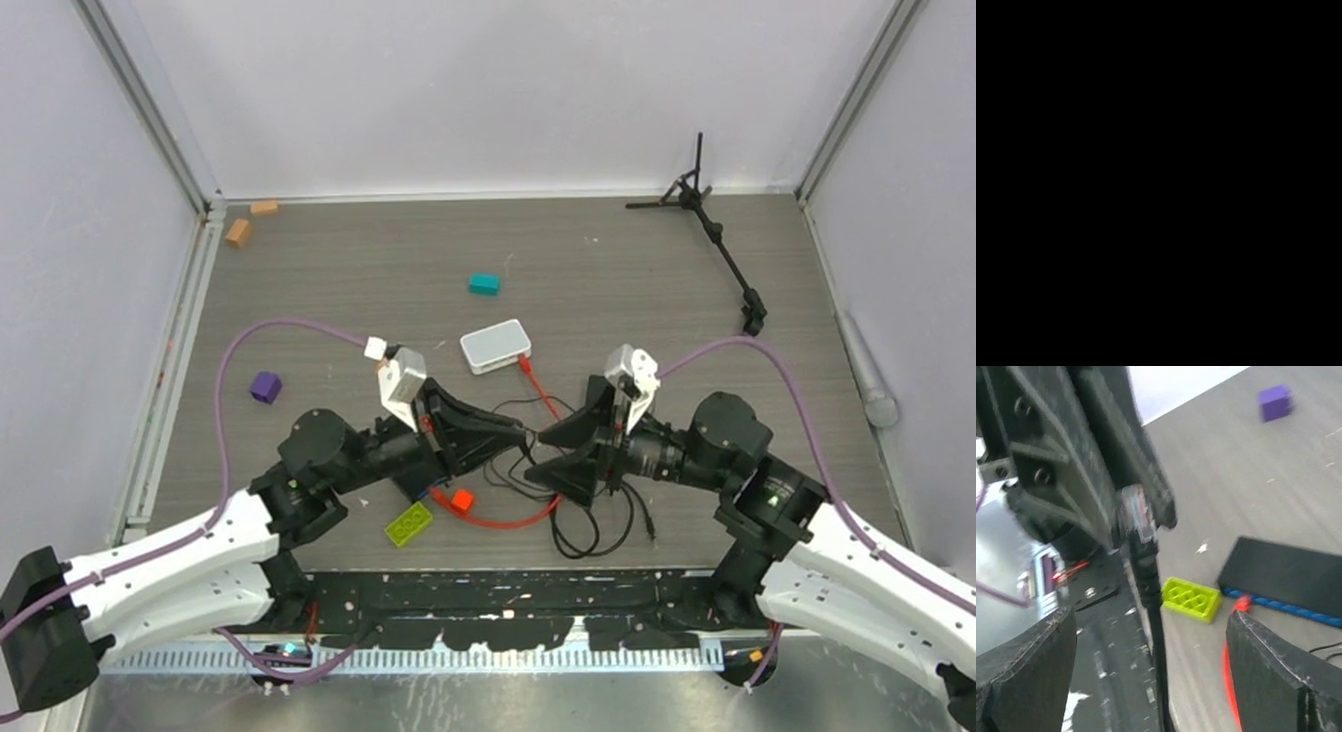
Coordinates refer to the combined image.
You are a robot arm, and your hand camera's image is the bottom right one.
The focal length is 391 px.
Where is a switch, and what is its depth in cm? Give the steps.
Pixel: (1296, 585)
Opposite edges: (1284, 611), (1302, 548)
Size in the image = √((1302 − 1284)² + (611 − 548)²) = 66 px
True size ≈ 6.8 cm
Depth = focal length × true size / size in the image = 391 × 6.8 / 66 = 40.3 cm
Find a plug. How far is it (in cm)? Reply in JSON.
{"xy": [1139, 515], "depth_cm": 12.5}
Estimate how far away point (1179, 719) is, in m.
0.376
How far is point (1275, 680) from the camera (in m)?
0.090
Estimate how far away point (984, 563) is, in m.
0.641
